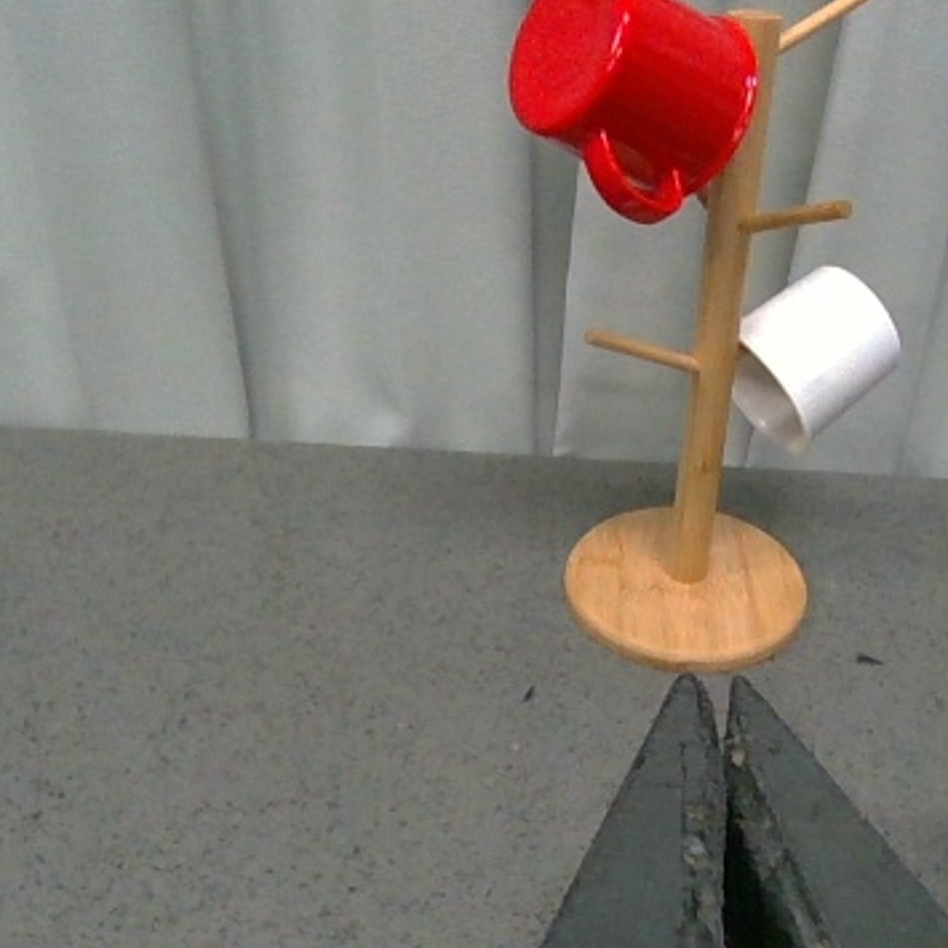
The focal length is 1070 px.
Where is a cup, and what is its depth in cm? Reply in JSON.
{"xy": [823, 343], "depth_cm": 49.7}
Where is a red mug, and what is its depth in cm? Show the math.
Pixel: (628, 76)
Edges: (517, 38), (735, 145)
Span in the image = sqrt((735 - 517)^2 + (145 - 38)^2) = 243 px
Physical span ≈ 9.2 cm
Depth = focal length * physical span / span in the image = 1070 * 9.2 / 243 = 40.5 cm
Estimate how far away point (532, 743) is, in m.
0.482
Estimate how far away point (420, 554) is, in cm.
59.6
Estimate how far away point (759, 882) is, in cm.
7.8
